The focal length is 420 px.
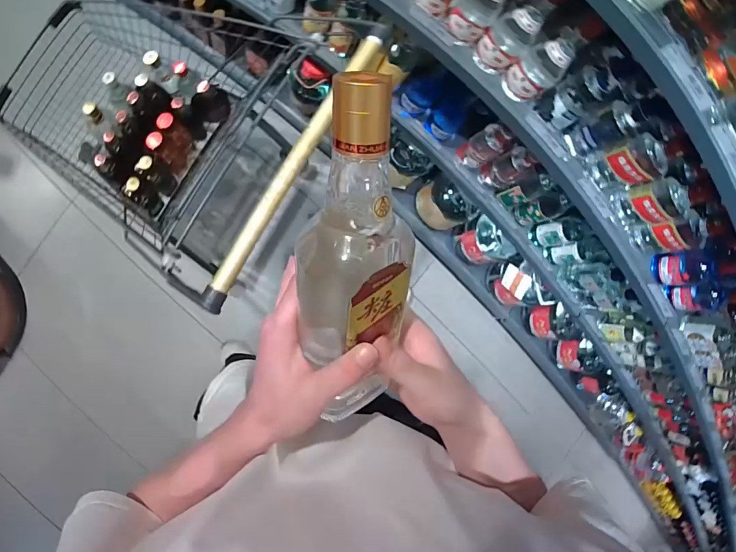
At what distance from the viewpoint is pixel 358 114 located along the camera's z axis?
21.4 cm

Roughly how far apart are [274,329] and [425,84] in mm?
791

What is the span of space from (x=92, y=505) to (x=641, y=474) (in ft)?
6.843

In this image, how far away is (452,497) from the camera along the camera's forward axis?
0.947 ft

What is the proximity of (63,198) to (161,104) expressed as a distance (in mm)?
710

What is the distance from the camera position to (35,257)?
46.37 inches

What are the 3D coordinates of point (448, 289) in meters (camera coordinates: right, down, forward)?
(0.302, 0.047, 1.544)

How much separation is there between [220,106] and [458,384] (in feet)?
2.956

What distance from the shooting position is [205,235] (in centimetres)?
132.6

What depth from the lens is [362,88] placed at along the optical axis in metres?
0.204

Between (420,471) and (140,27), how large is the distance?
104.6cm

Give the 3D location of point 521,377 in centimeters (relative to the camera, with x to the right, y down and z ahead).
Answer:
(62.8, 38.9, 157.2)

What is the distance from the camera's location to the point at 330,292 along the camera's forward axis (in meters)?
0.262

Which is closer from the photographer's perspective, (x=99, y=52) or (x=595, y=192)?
(x=595, y=192)

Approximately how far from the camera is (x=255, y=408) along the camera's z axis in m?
0.322

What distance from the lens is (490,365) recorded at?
1584 millimetres

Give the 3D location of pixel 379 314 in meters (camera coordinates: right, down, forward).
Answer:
(0.008, 0.026, 0.290)

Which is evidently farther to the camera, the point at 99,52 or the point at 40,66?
the point at 99,52

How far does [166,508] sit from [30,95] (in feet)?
3.385

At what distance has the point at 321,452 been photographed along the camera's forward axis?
38.9 centimetres
